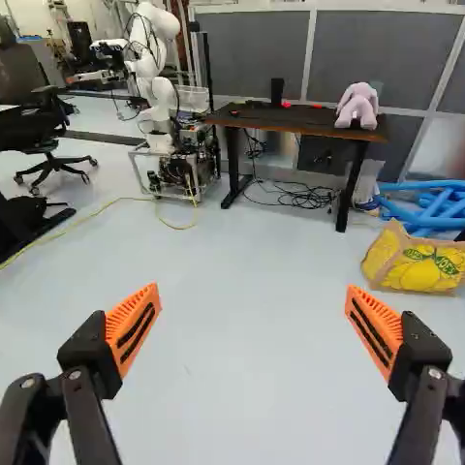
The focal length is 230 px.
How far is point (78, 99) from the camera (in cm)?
486.2
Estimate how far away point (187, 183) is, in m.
1.736
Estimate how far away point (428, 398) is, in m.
0.094
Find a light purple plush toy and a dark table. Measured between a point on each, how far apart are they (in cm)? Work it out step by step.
Light purple plush toy: at (356, 104), depth ≈ 117.4 cm
Dark table: at (307, 118), depth ≈ 141.6 cm
Difference across the image ≈ 20.3 cm
Depth difference = 141.6 - 117.4 = 24.2 cm
Distance = √(difference across the image² + depth difference²) = √(20.3² + 24.2²) = 31.6 cm
